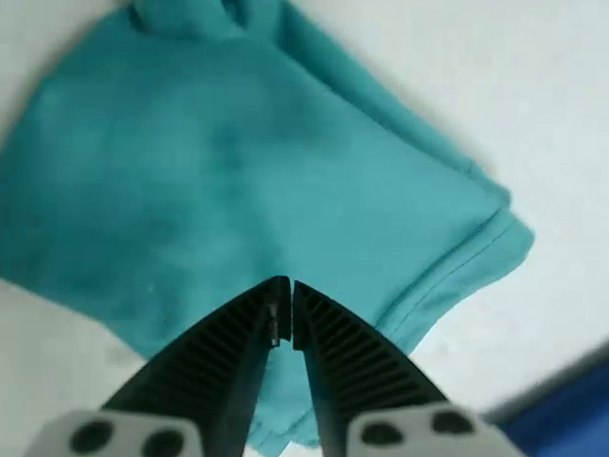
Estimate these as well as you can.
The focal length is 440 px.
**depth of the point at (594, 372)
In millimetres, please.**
203 mm

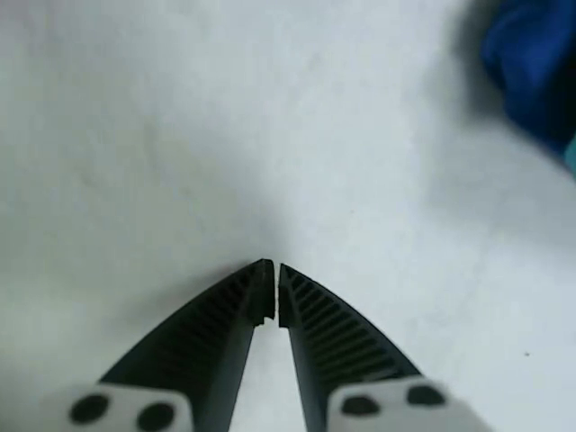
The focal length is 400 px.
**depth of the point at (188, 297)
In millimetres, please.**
123 mm

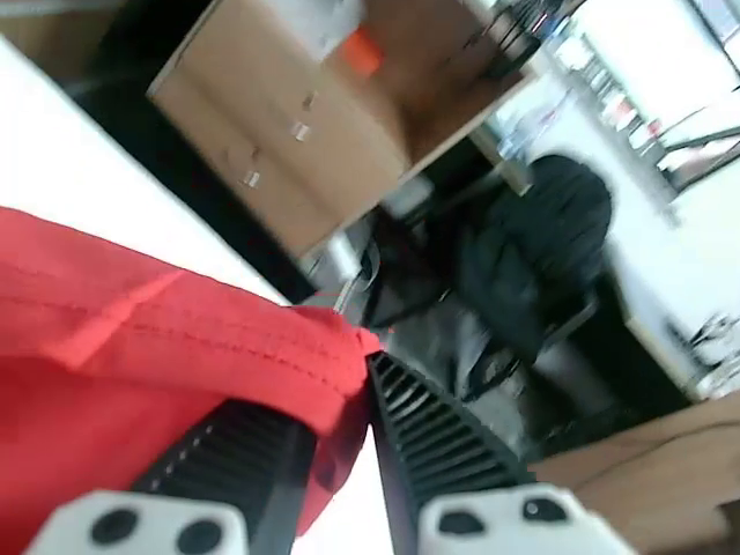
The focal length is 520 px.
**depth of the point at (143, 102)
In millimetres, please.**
1586 mm

